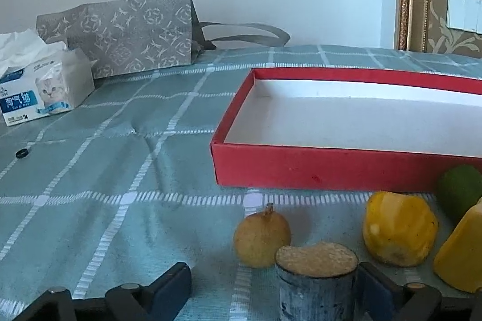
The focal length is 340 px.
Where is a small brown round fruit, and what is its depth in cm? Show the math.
Position in the image: (262, 235)
Opposite edges: (239, 259), (284, 217)
Apparent size = sqrt((284 - 239)**2 + (259 - 217)**2) = 62 px
Actual size ~ 3.2 cm
Depth = focal length * actual size / apparent size = 340 * 3.2 / 62 = 17.5 cm
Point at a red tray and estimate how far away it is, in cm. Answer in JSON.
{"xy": [397, 168], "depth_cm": 20.6}
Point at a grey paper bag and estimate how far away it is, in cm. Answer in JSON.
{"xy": [121, 35], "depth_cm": 45.4}
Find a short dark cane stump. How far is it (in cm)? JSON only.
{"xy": [317, 293], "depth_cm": 12.3}
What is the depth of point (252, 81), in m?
0.356
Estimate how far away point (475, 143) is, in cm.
27.6
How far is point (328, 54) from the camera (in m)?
0.540
